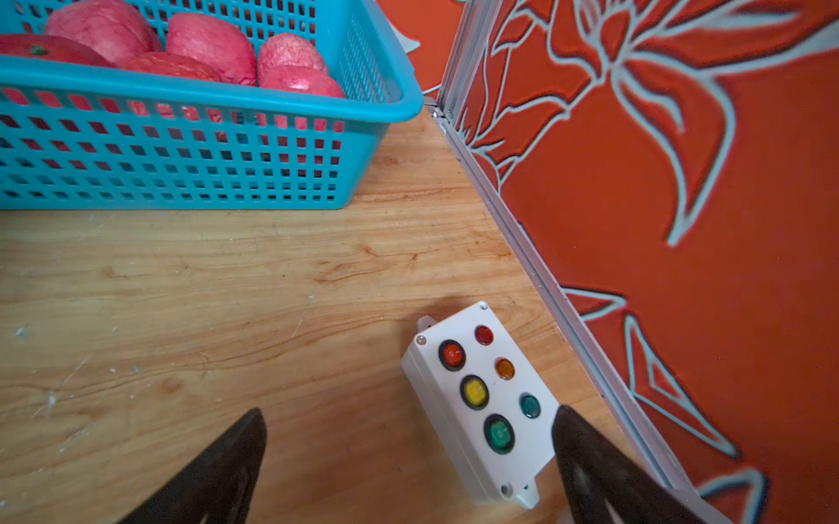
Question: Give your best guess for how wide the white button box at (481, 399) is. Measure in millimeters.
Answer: around 66 mm

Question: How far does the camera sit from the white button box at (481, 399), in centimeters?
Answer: around 15.6 cm

